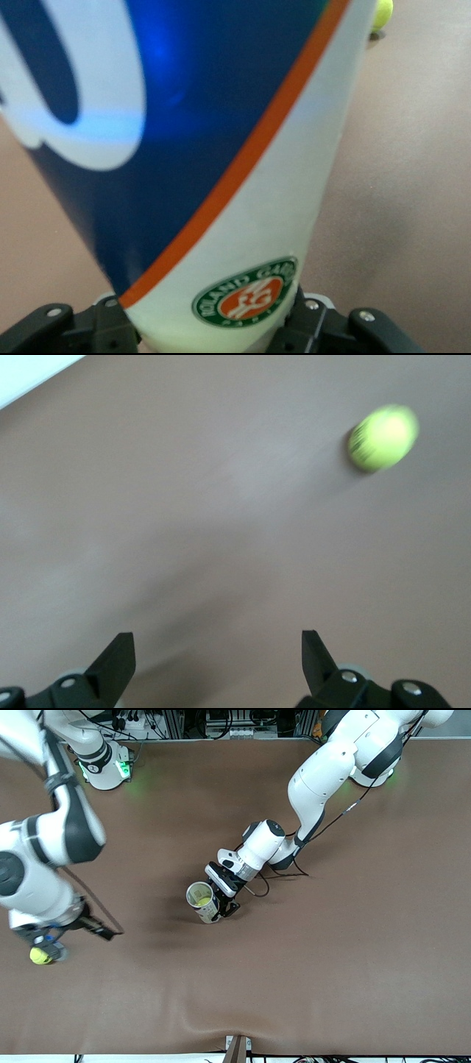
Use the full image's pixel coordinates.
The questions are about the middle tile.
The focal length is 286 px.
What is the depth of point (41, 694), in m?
0.104
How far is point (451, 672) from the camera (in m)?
0.430
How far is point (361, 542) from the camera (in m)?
0.402
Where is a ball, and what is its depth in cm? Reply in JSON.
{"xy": [383, 437], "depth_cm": 33.2}
